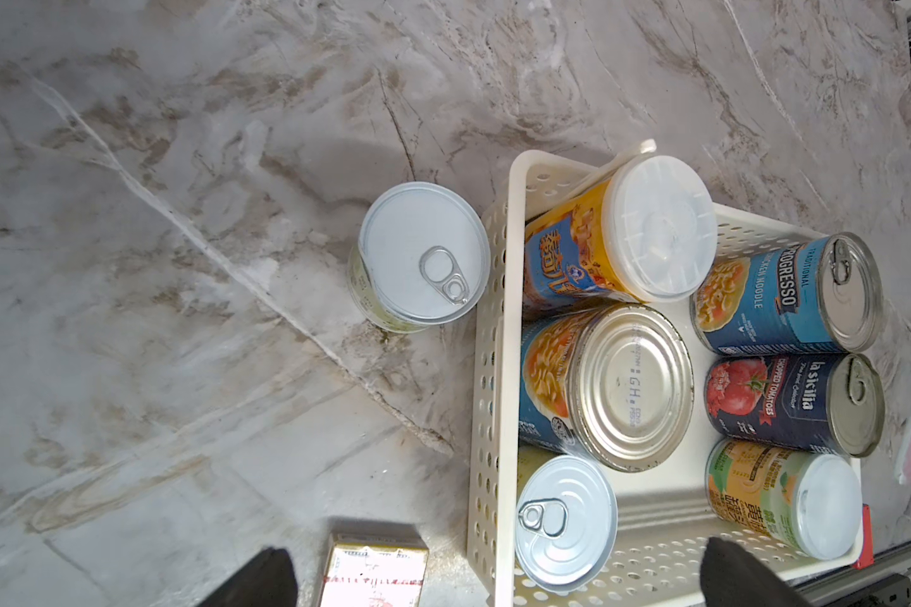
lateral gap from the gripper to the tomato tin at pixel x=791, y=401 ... right by 23 cm
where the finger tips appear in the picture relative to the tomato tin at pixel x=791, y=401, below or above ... below
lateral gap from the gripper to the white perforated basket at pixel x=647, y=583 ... right by 10 cm
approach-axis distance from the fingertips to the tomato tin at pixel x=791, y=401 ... 21 cm
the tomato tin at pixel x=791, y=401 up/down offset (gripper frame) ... down by 11 cm
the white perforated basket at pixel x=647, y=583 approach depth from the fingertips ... 12 cm
